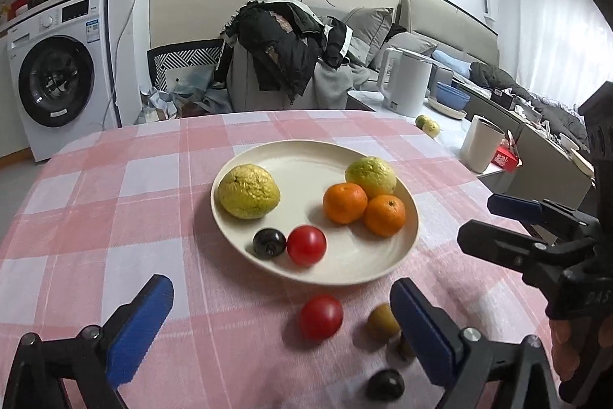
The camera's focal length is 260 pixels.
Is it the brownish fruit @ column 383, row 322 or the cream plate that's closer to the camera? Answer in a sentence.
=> The brownish fruit sits closer.
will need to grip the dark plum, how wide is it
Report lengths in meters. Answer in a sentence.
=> I'd estimate 0.031 m.
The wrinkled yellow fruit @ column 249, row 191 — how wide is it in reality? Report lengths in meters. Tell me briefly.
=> 0.058 m wide.
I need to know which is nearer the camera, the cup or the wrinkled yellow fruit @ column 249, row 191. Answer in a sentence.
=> The wrinkled yellow fruit is closer.
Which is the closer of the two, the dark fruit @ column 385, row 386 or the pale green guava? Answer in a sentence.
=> The dark fruit is nearer the lens.
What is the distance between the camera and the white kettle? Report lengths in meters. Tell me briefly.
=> About 0.850 m from the camera.
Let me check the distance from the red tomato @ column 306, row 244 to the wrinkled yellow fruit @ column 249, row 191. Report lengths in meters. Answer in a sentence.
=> They're about 0.074 m apart.
